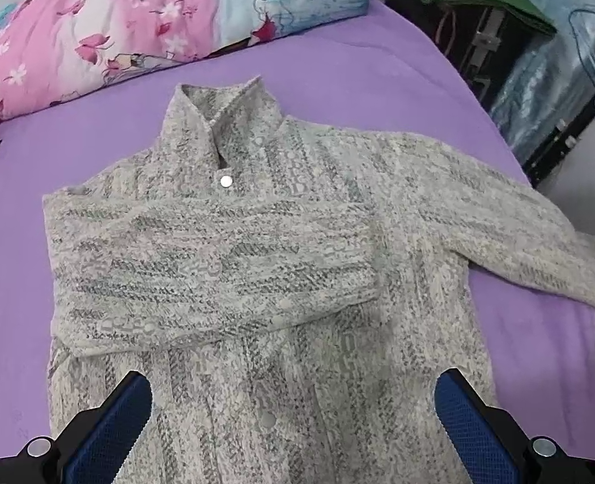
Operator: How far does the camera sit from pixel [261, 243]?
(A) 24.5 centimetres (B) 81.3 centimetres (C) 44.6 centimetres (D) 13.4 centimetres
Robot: C
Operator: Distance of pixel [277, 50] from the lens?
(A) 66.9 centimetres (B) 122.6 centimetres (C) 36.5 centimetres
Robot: A
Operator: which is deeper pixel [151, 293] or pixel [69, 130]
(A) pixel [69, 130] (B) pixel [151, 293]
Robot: A
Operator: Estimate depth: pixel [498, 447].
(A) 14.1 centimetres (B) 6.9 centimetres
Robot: B
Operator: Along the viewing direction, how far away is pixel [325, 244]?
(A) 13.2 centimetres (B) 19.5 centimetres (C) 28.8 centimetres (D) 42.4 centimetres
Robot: D
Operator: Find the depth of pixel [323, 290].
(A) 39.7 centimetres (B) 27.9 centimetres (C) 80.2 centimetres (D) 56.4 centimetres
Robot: A
